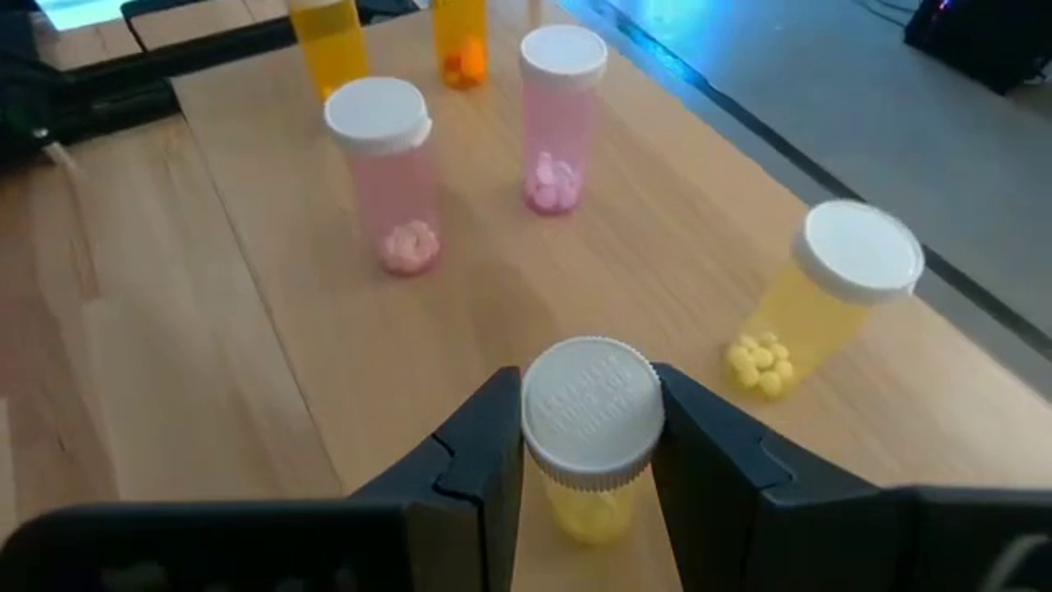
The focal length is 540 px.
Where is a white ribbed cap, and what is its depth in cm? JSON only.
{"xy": [378, 120], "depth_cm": 13.8}
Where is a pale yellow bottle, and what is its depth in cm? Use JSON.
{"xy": [852, 270], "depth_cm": 11.5}
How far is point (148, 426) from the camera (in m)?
0.300
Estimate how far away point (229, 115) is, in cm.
23.0
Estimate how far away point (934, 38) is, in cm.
213.7
